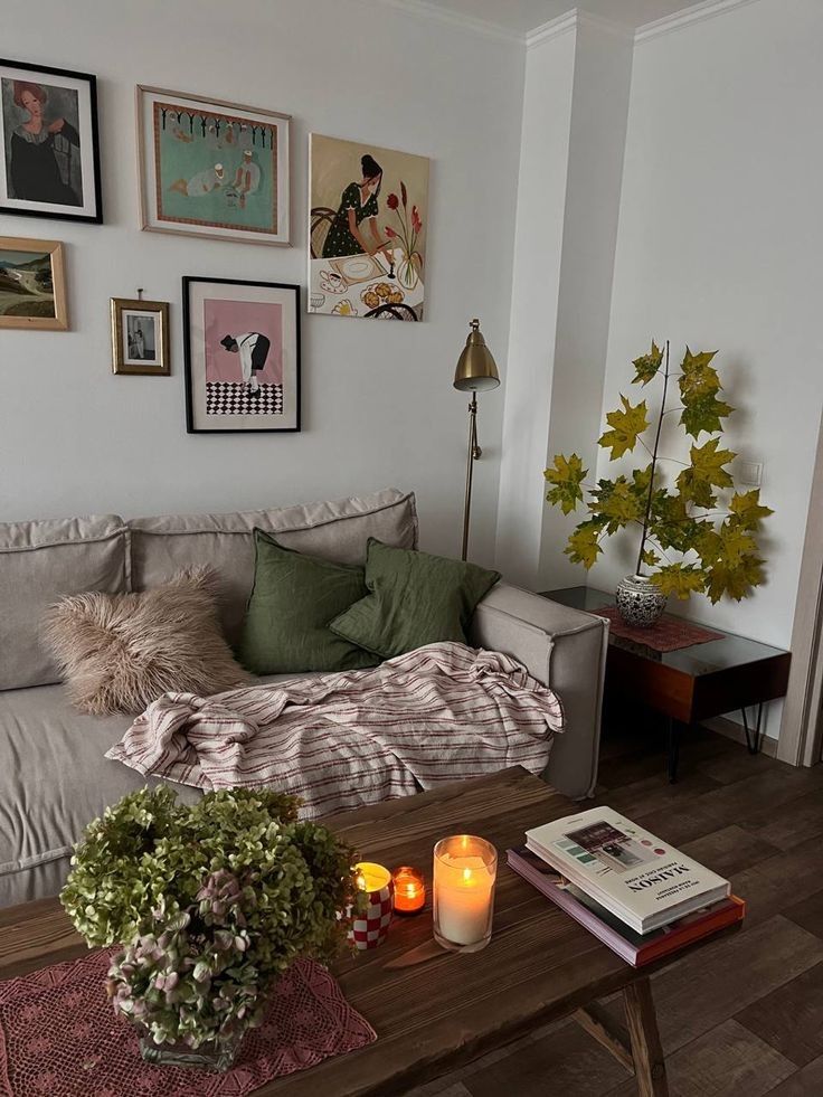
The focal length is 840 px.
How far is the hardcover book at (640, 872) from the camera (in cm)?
139.6
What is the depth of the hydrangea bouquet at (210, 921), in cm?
91.6
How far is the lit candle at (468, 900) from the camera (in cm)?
127.1
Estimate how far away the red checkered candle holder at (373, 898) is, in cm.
127.8
